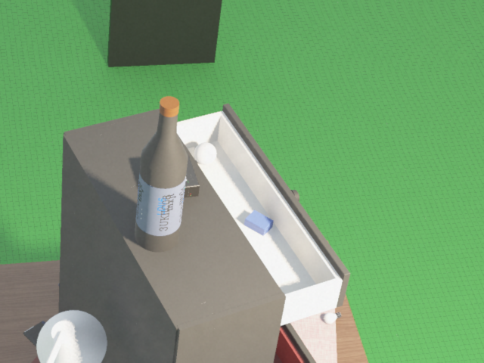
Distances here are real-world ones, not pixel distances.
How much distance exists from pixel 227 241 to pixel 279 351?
41.2 centimetres

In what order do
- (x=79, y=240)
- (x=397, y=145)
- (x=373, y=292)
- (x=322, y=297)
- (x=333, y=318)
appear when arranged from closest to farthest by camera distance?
1. (x=322, y=297)
2. (x=79, y=240)
3. (x=333, y=318)
4. (x=373, y=292)
5. (x=397, y=145)

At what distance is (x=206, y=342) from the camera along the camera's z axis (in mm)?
2262

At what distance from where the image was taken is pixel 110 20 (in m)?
4.554

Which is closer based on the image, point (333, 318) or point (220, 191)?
point (220, 191)

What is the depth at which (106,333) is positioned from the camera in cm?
257.1

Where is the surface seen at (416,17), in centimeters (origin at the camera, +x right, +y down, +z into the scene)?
(64.6, -61.0, 509.6)

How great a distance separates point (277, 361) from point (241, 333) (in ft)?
1.354

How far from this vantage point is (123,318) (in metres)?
2.448

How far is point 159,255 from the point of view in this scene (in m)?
2.314

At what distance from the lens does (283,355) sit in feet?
8.769

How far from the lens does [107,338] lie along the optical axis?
257.4 cm

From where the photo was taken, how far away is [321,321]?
292.3cm

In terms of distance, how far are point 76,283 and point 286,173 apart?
181.7 cm

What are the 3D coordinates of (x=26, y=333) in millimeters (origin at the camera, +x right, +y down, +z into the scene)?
(-440, 310, 2814)

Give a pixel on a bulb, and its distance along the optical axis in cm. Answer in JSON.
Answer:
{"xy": [331, 317], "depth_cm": 290.6}

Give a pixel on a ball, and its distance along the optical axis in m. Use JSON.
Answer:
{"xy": [205, 153], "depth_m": 2.599}

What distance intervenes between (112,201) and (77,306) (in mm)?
388

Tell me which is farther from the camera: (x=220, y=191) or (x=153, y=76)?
(x=153, y=76)
